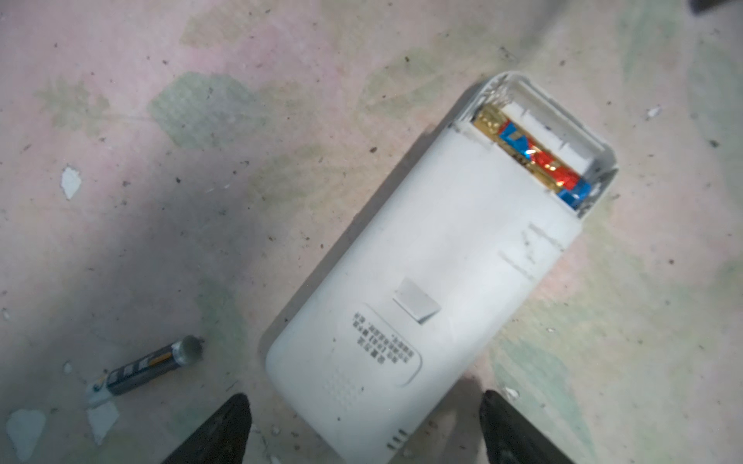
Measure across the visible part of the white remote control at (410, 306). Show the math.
True size ≈ 14.0 cm
Opposite edges: (315, 430), (564, 109)
Apparent size = √((564 - 315)² + (430 - 109)²) = 406 px
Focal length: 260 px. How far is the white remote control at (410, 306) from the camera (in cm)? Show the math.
Depth = focal length · true size / apparent size = 260 · 14.0 / 406 = 9.0 cm
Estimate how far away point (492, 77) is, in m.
0.101
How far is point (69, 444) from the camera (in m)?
0.109
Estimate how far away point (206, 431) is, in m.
0.074
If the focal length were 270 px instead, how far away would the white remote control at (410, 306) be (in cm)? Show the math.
Depth = focal length · true size / apparent size = 270 · 14.0 / 406 = 9.3 cm
